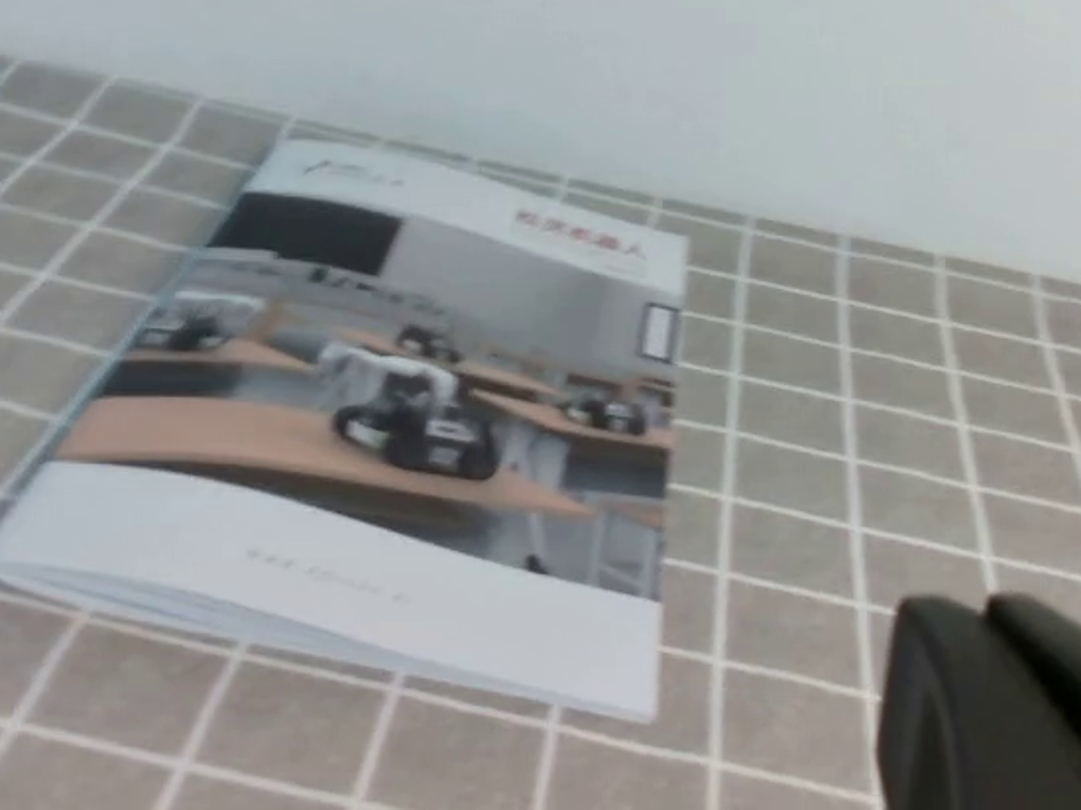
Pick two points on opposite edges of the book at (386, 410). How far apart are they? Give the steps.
Actual size ≈ 20.6 cm
Edges: (117, 357), (667, 467)
Apparent size = √((667 − 117)² + (467 − 357)²) = 561 px
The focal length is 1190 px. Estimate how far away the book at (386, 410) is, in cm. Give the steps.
Distance = focal length × actual size ÷ apparent size = 1190 × 20.6 ÷ 561 = 43.7 cm
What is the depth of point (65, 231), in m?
0.502
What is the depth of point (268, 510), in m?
0.386
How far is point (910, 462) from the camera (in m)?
0.468
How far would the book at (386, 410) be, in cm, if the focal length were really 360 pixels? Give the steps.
Distance = focal length × actual size ÷ apparent size = 360 × 20.6 ÷ 561 = 13.2 cm
